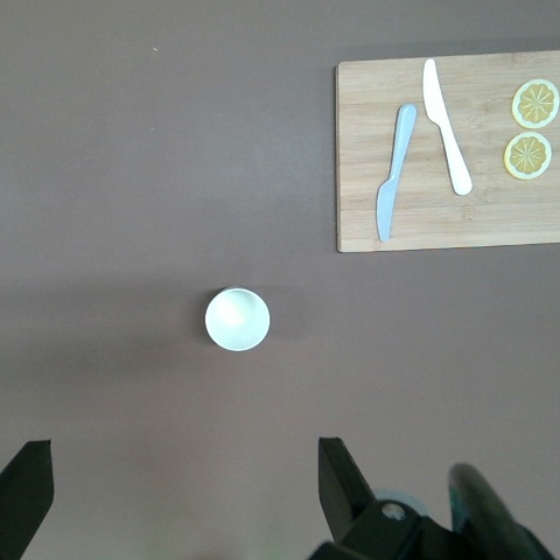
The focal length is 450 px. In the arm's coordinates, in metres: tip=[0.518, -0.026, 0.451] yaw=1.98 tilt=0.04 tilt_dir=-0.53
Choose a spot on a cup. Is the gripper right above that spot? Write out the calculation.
Cup: pixel (237, 317)
Spot straight below the gripper: (214, 279)
Gap right in the image ≈ 0.031 m
Gap up in the image ≈ -0.050 m
Image right, in the arm's axes = (cos(yaw), sin(yaw)) = (cos(1.98), sin(1.98)) = (-0.398, 0.917)
Image up, in the arm's axes = (-sin(yaw), cos(yaw)) = (-0.917, -0.398)
Move = gap right · image right + gap up · image up = 0.031 · (-0.398, 0.917) + (-0.050) · (-0.917, -0.398) = (0.034, 0.048) m
Target = tip + move = (0.518, -0.026) + (0.034, 0.048) = (0.552, 0.022) m
Distance to move = √(0.034² + 0.048²) = 0.059 m
Lined up (within 0.02 m)? 0.059 ≥ 0.02, so no
